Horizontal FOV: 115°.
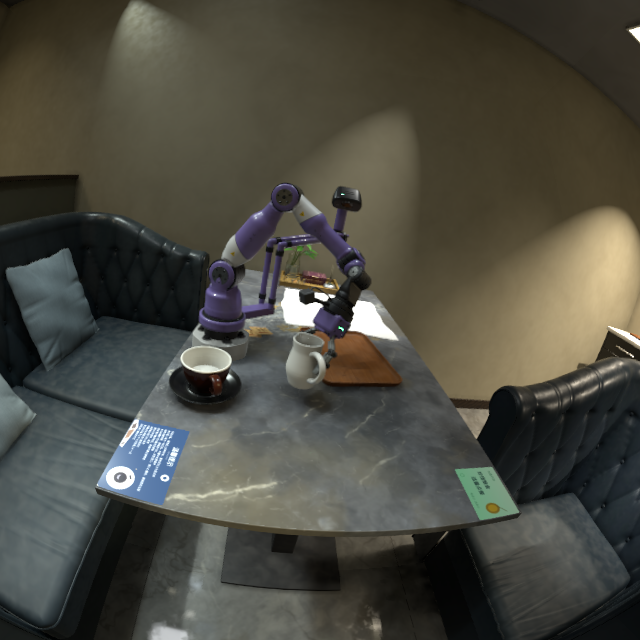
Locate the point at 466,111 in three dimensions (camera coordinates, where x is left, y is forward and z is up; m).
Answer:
(-0.830, 1.403, 1.181)

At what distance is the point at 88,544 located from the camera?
1.530 feet

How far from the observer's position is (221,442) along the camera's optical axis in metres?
0.51

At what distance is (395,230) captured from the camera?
1.65 meters

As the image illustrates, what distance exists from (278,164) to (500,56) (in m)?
1.57

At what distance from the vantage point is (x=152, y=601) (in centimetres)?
63.0

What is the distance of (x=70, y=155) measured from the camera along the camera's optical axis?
4.327 feet

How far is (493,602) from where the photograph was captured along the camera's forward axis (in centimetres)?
48.8

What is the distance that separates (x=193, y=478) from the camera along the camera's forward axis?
420mm

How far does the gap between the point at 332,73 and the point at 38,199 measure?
5.436 ft

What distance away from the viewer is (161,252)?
1.42 m

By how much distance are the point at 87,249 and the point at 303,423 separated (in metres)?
1.53

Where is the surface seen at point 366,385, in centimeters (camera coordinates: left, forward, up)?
(-11.5, 77.5, -16.3)

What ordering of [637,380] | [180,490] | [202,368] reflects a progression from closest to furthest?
[180,490], [202,368], [637,380]

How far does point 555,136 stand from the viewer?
1.44 m

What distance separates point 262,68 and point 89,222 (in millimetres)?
1211

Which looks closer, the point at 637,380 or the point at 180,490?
the point at 180,490

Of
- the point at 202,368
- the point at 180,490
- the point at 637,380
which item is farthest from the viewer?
the point at 637,380

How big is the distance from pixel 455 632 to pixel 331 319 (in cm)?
105.1

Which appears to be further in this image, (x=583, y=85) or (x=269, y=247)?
(x=583, y=85)

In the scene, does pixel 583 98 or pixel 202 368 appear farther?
pixel 583 98

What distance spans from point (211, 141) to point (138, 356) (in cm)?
112.1

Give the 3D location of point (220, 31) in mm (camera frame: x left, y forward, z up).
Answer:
(537, 1159, 1557)
